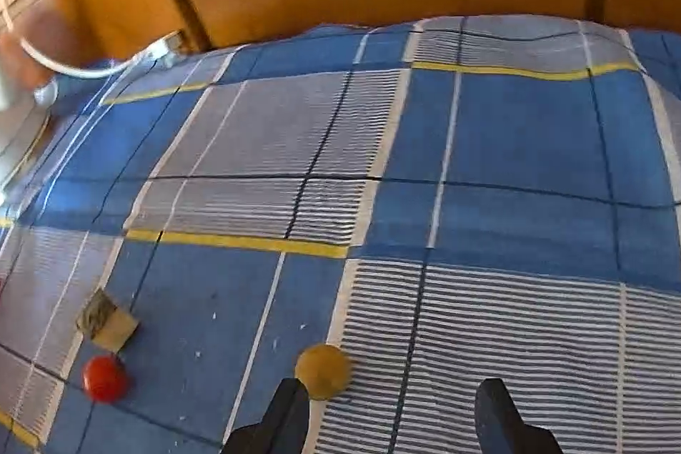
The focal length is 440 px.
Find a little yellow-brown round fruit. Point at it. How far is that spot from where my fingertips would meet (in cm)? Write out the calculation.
Where the fingertips would meet: pixel (394, 392), depth ≈ 12.9 cm
Little yellow-brown round fruit: pixel (324, 371), depth ≈ 17.5 cm
Ahead = object depth − fingertip depth = 17.5 − 12.9 = 4.6 cm
Right of the fingertips ≈ -2.9 cm
Down from the fingertips ≈ 0.4 cm
Straight-line distance = √(ahead² + right² + down²) = √(4.6² + (-2.9)² + 0.4²) = 5.5 cm
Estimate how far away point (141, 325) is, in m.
0.222
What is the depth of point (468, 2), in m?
0.318
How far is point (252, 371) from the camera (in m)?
0.198
